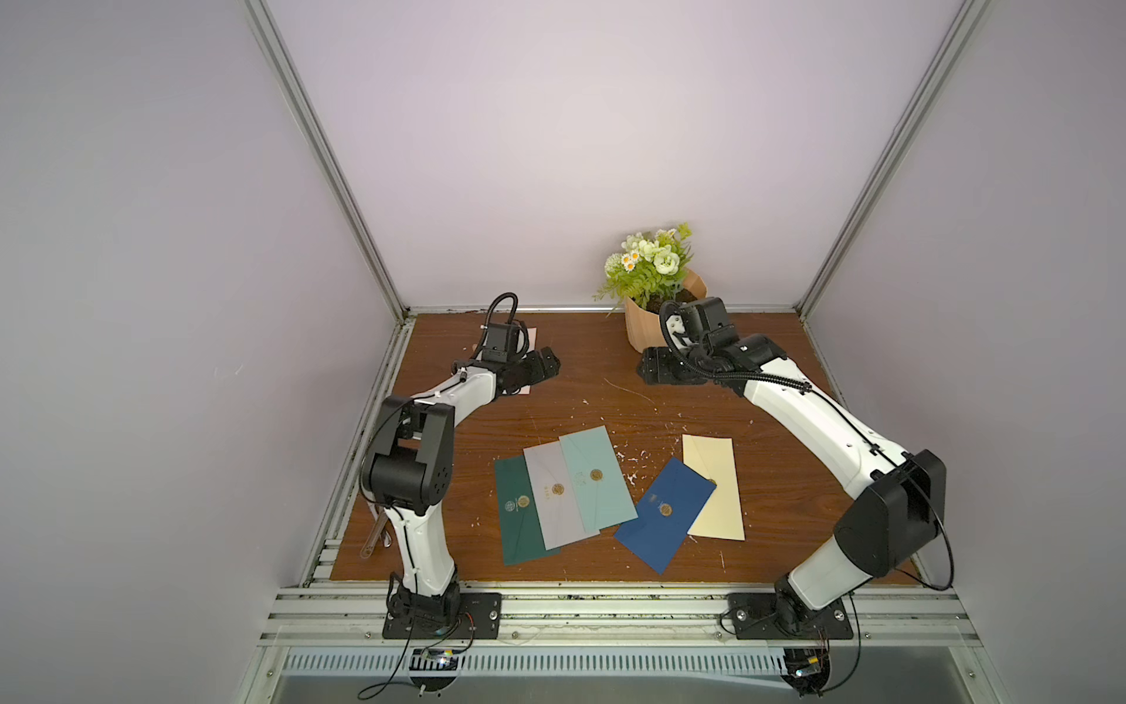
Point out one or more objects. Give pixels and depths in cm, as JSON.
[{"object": "mint green envelope", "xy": [601, 479], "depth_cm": 91.1}, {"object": "artificial green flower plant", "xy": [655, 283], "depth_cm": 89.1}, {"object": "navy blue envelope", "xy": [668, 510], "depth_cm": 86.5}, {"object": "dark green envelope", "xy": [523, 540], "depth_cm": 83.7}, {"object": "cream yellow envelope", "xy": [723, 516], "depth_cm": 85.8}, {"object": "aluminium rail frame front", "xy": [618, 609], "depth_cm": 76.2}]
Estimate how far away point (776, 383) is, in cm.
52.9
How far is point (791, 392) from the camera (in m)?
0.525
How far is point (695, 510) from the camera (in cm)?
86.4
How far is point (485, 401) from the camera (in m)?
0.709
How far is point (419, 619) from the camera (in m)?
0.691
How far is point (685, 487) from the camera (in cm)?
89.9
